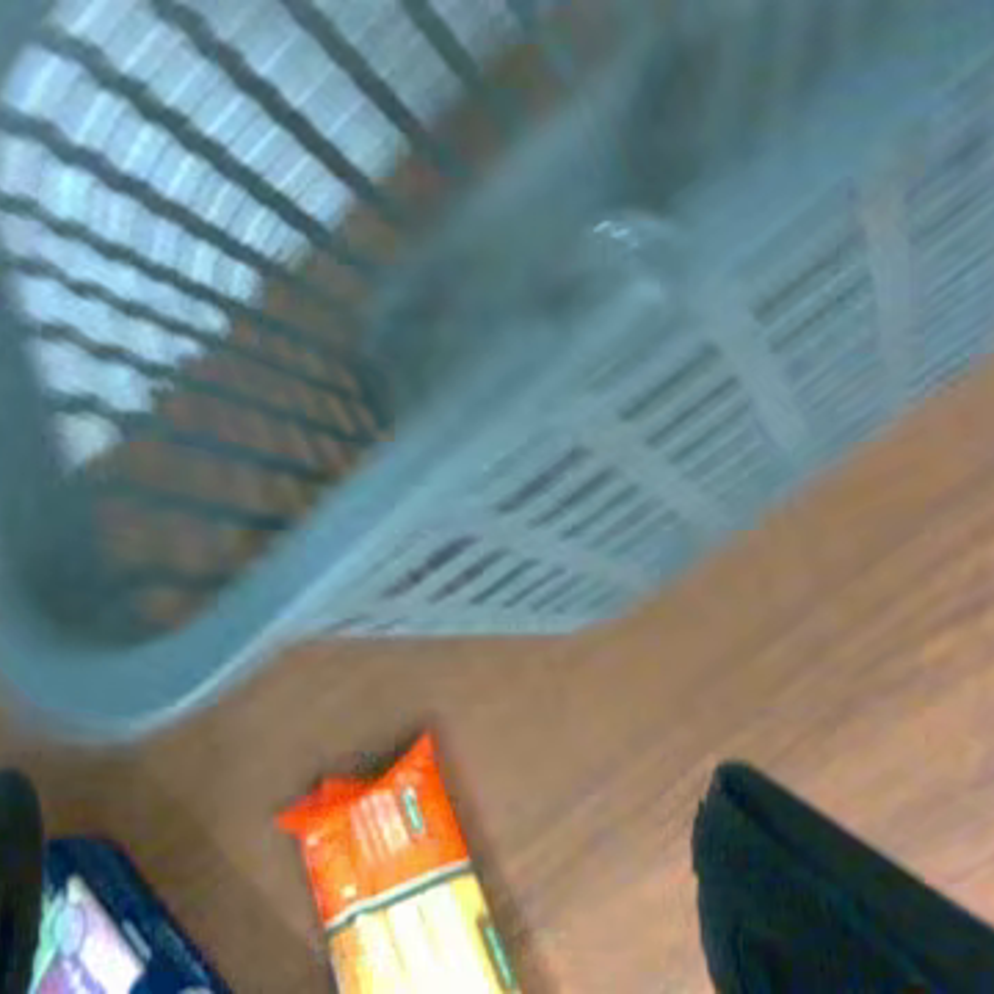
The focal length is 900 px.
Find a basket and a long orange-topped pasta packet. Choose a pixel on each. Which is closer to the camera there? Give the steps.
Basket: at (429, 291), depth ≈ 47.7 cm
Long orange-topped pasta packet: at (374, 826), depth ≈ 41.8 cm
Depths: 41.8 < 47.7
Answer: long orange-topped pasta packet
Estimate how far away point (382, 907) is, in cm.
40.6
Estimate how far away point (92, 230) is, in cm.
35.3
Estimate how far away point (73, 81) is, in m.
0.341
